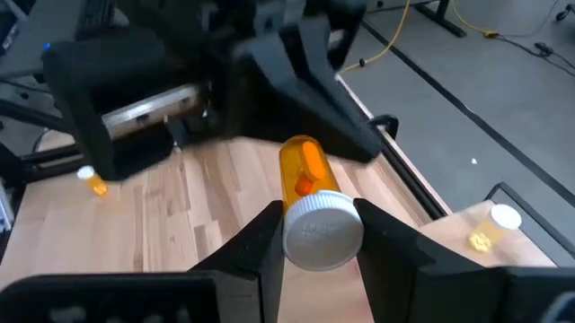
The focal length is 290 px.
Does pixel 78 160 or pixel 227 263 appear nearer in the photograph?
pixel 227 263

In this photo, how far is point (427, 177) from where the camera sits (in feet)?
5.413

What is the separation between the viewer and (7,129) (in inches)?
24.66

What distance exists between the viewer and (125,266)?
47.7 centimetres

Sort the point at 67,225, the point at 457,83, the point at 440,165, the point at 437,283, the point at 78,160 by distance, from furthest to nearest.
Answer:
the point at 457,83
the point at 440,165
the point at 78,160
the point at 67,225
the point at 437,283

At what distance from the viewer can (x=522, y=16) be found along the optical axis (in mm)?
2918

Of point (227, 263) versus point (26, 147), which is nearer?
point (227, 263)

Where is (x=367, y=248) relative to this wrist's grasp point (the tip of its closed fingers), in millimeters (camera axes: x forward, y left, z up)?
(-24, -11, -7)

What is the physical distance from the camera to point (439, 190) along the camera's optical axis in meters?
1.591

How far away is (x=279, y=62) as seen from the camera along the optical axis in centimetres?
13.7

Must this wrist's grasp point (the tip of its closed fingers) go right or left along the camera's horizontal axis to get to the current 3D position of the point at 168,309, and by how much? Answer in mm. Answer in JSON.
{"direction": "left", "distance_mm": 26}

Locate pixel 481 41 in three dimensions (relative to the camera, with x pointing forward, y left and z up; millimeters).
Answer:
(2648, -1723, 1100)

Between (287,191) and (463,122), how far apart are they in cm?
218.5

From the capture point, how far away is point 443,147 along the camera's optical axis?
1.804 m

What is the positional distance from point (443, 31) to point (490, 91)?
3.187ft

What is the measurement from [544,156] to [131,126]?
2268 millimetres

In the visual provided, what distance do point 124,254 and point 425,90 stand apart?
225.1cm

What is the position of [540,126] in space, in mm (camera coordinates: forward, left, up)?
(1917, -1642, 235)

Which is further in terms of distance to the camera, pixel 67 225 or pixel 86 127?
pixel 67 225

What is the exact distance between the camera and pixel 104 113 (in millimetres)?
117

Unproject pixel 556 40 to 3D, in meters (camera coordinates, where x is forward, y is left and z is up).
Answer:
(2.592, -2.359, 1.082)

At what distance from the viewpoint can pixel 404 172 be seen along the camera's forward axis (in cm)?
57.9

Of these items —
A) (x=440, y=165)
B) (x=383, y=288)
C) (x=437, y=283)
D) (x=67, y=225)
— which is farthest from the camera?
(x=440, y=165)

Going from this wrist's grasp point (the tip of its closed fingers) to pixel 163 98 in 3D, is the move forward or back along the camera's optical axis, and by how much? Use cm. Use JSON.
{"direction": "forward", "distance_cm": 1.9}

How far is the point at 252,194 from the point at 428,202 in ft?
1.078

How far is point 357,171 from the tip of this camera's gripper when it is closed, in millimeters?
500

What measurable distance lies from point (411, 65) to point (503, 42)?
3.283 feet
